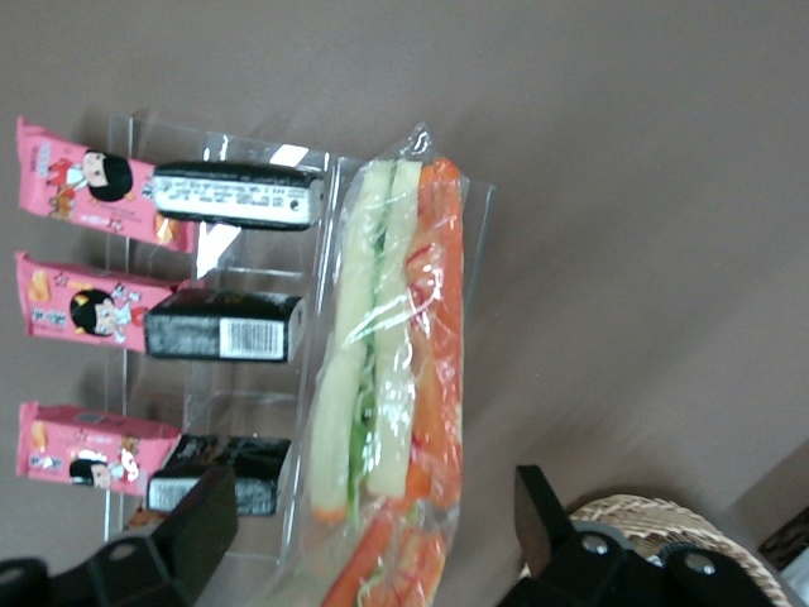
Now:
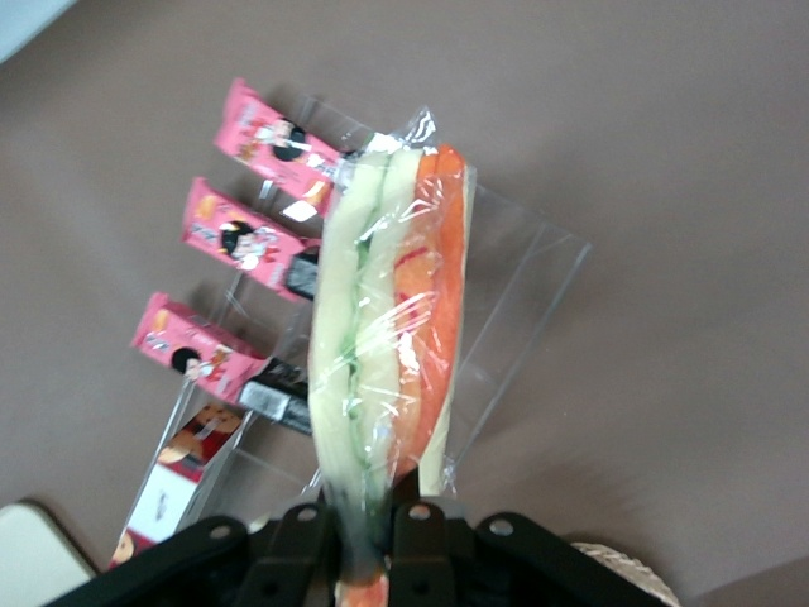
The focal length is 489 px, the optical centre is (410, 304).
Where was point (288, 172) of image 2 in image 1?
[122, 213]
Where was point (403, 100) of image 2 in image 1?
[239, 87]
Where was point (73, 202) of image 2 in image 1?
out of view
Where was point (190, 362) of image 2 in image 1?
[94, 469]
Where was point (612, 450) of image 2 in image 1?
[597, 395]
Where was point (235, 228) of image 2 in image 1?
[84, 299]
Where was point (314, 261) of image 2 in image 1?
[173, 312]
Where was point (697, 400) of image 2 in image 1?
[666, 313]
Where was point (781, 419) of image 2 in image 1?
[754, 303]
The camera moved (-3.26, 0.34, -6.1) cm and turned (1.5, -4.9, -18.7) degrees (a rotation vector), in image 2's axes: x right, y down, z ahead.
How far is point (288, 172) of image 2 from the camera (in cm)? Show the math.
Same point in image 1: (122, 213)
Lens distortion: small
Corrected for the turn = (122, 213) rotated by (-1.5, 4.9, 18.7) degrees = (216, 153)
Shift in x = 216 − 288 = -72 px
Pixels from centre = 216 − 410 = -194 px
Depth = (focal length × move right − pixels from centre × move ahead) ÷ shift = (489 × (-3.26) − (-194) × (-6.1)) ÷ (-72) = (-1594.14 − 1183.4) ÷ (-72) = -2777.54 ÷ (-72) = 38.6 cm
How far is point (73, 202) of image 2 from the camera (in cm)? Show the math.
Same point in image 1: out of view, so can't triangulate
Depth by eye ≈ 48.1 cm
